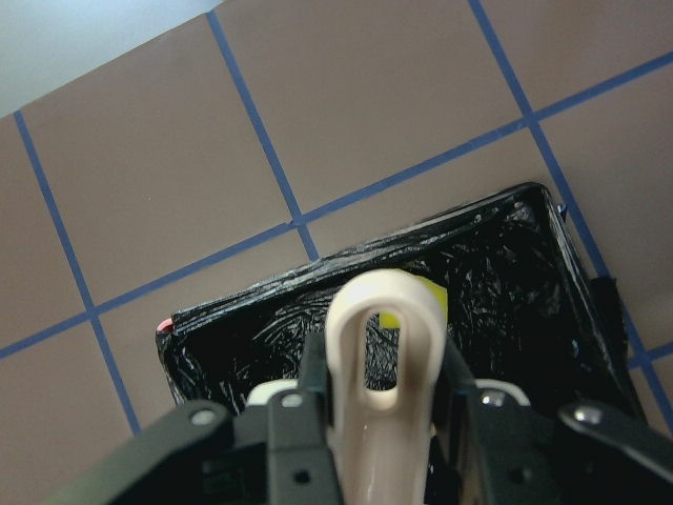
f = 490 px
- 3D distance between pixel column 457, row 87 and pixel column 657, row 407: 33 cm
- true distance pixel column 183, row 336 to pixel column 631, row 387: 36 cm
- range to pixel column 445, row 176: 44 cm
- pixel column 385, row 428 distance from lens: 15 cm
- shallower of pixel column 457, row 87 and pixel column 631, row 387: Pixel column 631, row 387
